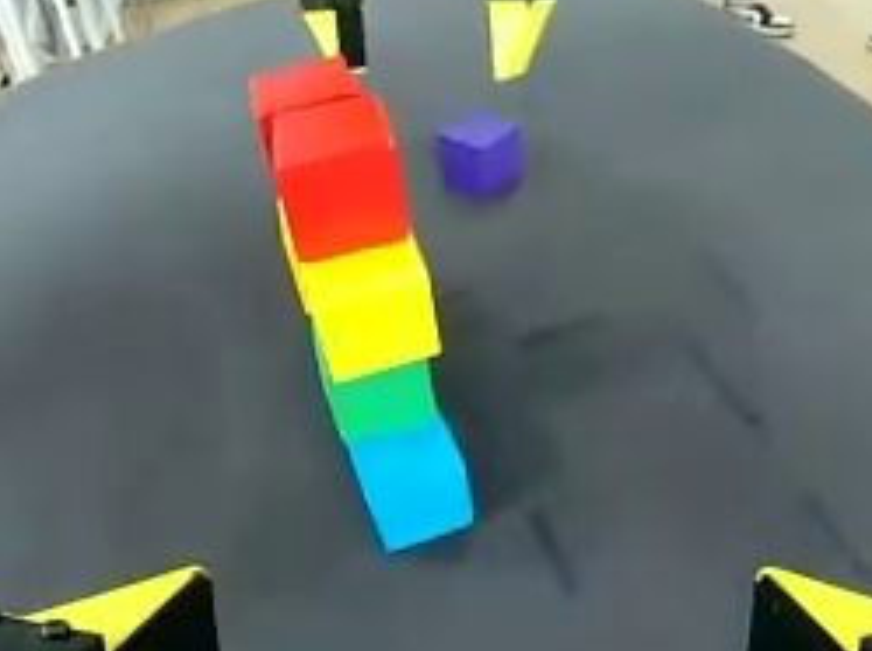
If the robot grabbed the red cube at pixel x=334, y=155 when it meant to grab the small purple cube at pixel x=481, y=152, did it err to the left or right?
left

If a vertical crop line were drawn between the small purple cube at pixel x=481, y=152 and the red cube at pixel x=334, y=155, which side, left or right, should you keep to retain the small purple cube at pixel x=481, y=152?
right

